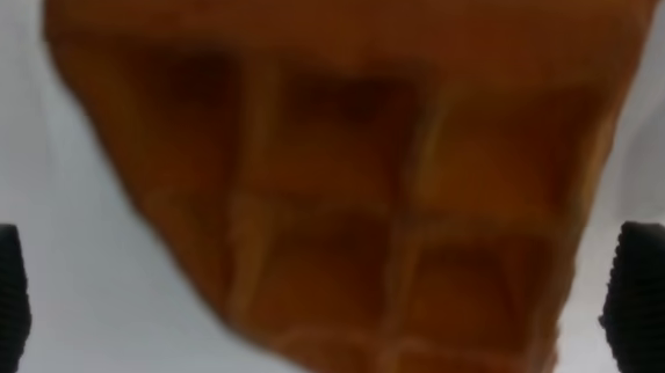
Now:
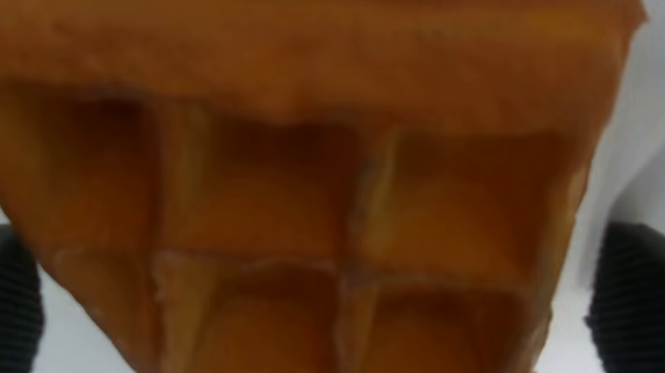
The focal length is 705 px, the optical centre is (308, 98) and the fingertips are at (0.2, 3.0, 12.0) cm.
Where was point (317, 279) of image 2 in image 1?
[366, 225]
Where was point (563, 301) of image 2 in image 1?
[585, 263]
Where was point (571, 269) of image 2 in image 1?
[594, 225]
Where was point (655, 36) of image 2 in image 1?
out of view
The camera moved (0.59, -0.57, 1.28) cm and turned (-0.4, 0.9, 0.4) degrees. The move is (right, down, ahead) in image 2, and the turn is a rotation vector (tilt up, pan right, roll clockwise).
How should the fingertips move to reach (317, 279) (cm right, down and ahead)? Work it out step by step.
In image 1: (366, 225)
Lens distortion: small
Corrected for the turn = (366, 225) rotated by (0.4, -0.9, -0.4) degrees = (356, 219)
Shift in y = 219 − 279 = -60 px
Pixels from centre = 219 − 98 = 121 px
Depth = (focal length × move down − pixels from centre × move ahead) ÷ shift = (705 × (-0.57) − 121 × 1.28) ÷ (-60) = (-401.85 − 154.88) ÷ (-60) = -556.73 ÷ (-60) = 9.3 cm
Right of the camera = (x − centre x) × depth ÷ focal length = (317 − 308) × 9.3 ÷ 705 = 0.1 cm
Down from the camera = (y − centre y) × depth ÷ focal length = (279 − 98) × 9.3 ÷ 705 = 2.4 cm
Offset = (right, down, depth) − fingertips = (0.1, 2.4, 9.3) − (0.2, 3.0, 12.0) = (-0.1, -0.6, -2.7) cm
If I closed now, would that point be between the fingertips? maybe
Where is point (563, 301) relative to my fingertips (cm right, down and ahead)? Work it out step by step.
In image 1: (585, 263)
Lens distortion: small
Corrected for the turn = (585, 263) rotated by (0.4, -0.9, -0.4) degrees = (573, 255)
Shift in y = 255 − 301 = -46 px
Pixels from centre = 255 − 98 = 157 px
Depth = (focal length × move down − pixels from centre × move ahead) ÷ shift = (705 × (-0.57) − 157 × 1.28) ÷ (-46) = (-401.85 − 200.96) ÷ (-46) = -602.81 ÷ (-46) = 13.1 cm
Right of the camera = (x − centre x) × depth ÷ focal length = (563 − 308) × 13.1 ÷ 705 = 4.7 cm
Down from the camera = (y − centre y) × depth ÷ focal length = (301 − 98) × 13.1 ÷ 705 = 3.8 cm
Offset = (right, down, depth) − fingertips = (4.7, 3.8, 13.1) − (0.2, 3.0, 12.0) = (4.5, 0.8, 1.1) cm
If I closed now, would that point be between the fingertips? maybe
